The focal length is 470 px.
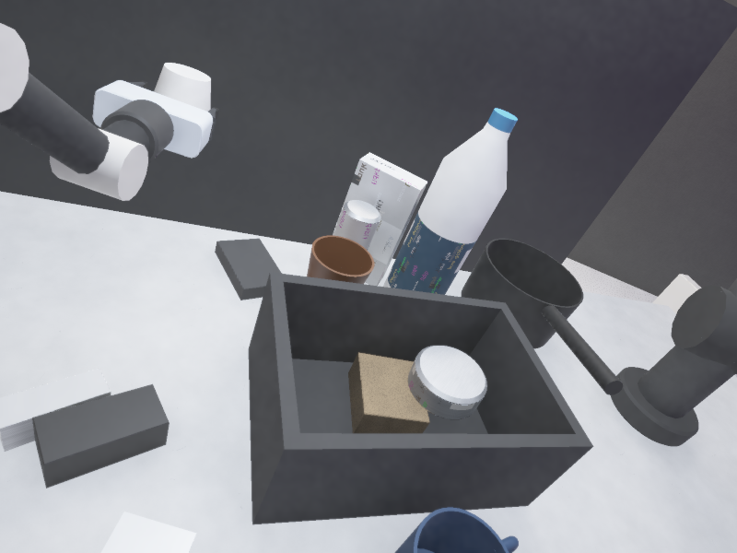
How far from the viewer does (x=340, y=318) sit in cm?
53.1

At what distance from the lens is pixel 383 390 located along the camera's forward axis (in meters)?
0.516

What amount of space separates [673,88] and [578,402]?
839 millimetres

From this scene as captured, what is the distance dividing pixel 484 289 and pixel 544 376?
241 millimetres

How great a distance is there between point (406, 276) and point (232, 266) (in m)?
0.235

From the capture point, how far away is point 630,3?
3.085ft

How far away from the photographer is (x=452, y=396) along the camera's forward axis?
490 millimetres

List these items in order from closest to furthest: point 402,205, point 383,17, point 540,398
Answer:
point 540,398
point 402,205
point 383,17

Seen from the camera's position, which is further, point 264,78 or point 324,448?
point 264,78

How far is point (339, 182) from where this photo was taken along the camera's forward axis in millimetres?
1080

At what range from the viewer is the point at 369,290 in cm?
51.7

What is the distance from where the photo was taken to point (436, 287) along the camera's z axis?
64.5 cm

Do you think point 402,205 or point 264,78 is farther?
point 264,78

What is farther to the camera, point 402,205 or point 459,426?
point 402,205

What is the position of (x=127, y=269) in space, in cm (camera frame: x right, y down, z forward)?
(-30.0, -0.9, 58.3)

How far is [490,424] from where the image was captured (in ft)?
1.874

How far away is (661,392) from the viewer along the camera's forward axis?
0.667 m

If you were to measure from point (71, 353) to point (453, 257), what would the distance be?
0.447 meters

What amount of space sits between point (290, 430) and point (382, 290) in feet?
0.704

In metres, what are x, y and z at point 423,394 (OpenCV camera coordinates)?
(0.059, 0.126, 0.503)

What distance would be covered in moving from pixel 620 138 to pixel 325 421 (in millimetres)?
1046

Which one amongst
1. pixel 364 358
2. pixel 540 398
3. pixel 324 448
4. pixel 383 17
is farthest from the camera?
pixel 383 17

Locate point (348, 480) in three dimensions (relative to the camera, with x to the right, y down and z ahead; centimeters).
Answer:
(-1.6, 16.9, 38.8)
